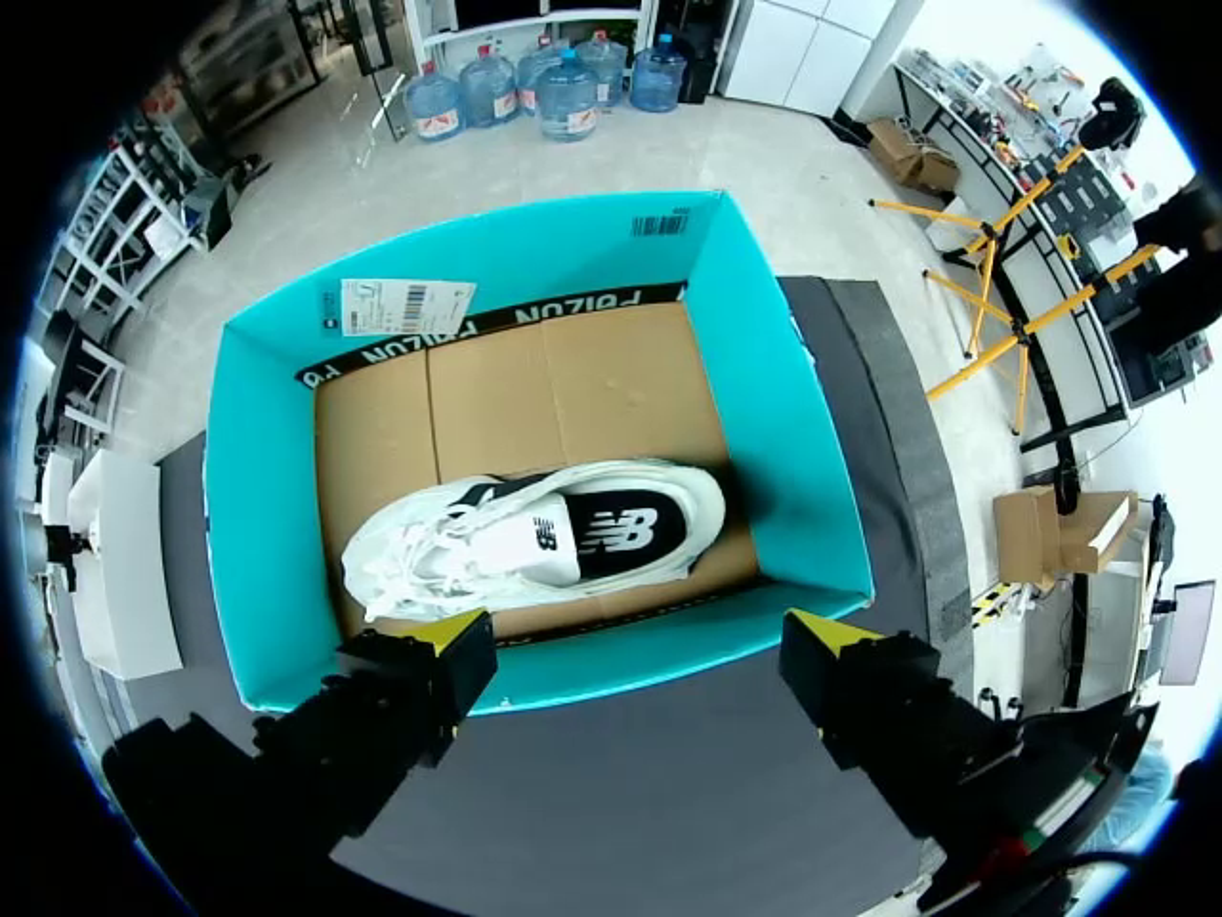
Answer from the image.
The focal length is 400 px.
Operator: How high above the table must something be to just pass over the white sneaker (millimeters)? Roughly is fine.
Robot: 109
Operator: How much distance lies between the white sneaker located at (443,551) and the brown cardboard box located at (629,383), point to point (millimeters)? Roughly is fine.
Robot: 211
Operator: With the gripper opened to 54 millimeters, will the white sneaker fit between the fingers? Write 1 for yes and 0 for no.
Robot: 0
